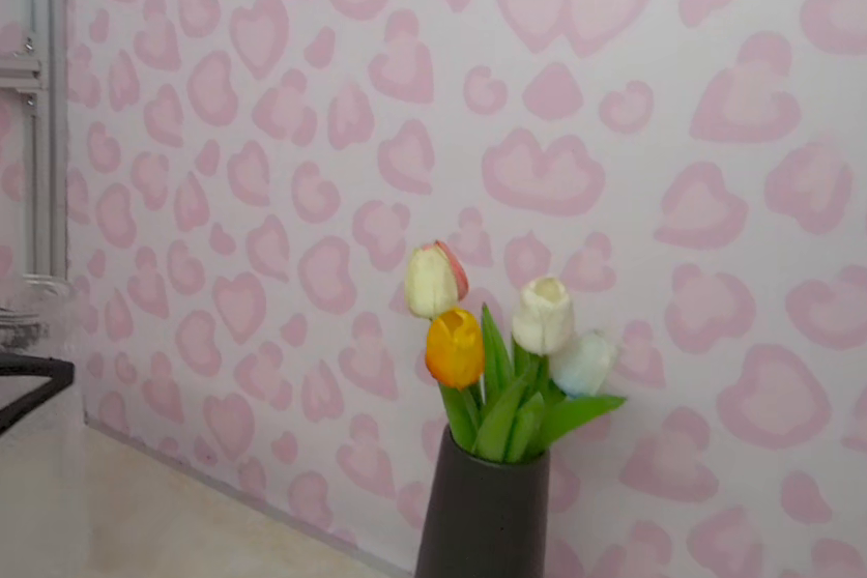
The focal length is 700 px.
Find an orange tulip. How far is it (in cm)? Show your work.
Pixel: (452, 334)
Endpoints: (452, 387), (459, 308)
Size in pixels = √((459 − 452)² + (387 − 308)²) = 79 px
Physical size ≈ 4.3 cm
Depth = focal length × physical size / size in pixels = 700 × 4.3 / 79 = 38.1 cm
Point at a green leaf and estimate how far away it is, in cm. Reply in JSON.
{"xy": [576, 411], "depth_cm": 43.1}
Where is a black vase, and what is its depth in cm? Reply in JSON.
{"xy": [479, 571], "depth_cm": 44.7}
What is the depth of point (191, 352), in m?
0.79
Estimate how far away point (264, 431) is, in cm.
75.3
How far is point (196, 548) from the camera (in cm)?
65.9
